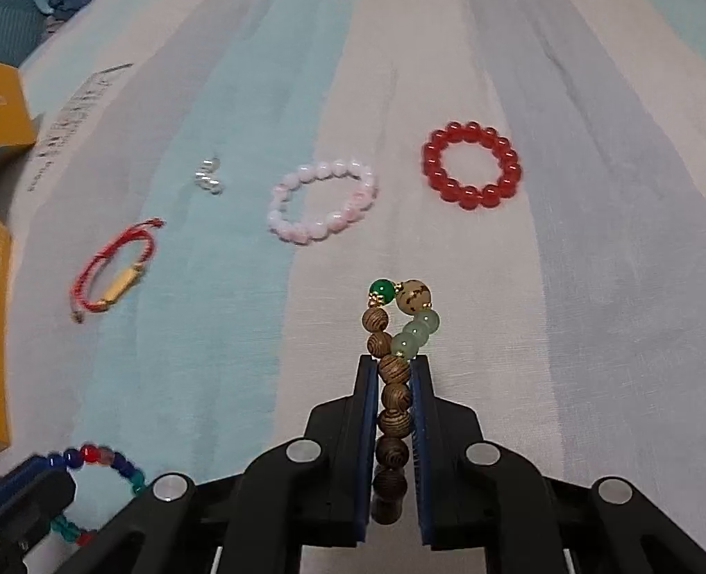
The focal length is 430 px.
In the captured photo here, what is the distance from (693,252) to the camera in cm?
21.3

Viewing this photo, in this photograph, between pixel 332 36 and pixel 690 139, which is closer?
pixel 690 139

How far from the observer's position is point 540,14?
391 millimetres

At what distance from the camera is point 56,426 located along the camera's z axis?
0.234 metres

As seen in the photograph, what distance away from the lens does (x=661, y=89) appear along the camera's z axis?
0.971ft

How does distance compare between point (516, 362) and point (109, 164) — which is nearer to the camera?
point (516, 362)

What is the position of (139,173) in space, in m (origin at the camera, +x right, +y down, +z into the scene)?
(-0.194, -0.099, 0.342)

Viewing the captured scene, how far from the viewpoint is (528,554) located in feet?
0.171

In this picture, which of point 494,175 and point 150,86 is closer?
point 494,175

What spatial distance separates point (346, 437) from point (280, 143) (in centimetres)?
28.3

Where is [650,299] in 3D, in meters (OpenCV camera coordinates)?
(0.173, 0.009, 0.206)

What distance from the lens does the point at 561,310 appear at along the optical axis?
21.6 cm

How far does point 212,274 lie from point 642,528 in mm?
262

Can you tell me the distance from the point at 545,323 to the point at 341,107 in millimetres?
240

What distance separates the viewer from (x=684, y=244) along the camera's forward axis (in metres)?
0.217

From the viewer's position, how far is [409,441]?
0.110 meters

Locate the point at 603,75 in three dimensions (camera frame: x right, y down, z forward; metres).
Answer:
(0.231, -0.198, 0.314)

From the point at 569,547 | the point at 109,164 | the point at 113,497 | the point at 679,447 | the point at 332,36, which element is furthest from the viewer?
the point at 332,36

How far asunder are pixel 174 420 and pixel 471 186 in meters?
0.236

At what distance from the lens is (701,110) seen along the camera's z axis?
0.900 ft

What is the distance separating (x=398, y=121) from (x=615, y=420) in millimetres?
259

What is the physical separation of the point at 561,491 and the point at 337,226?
21.3 centimetres

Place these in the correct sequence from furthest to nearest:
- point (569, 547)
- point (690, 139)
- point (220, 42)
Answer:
point (220, 42) → point (690, 139) → point (569, 547)
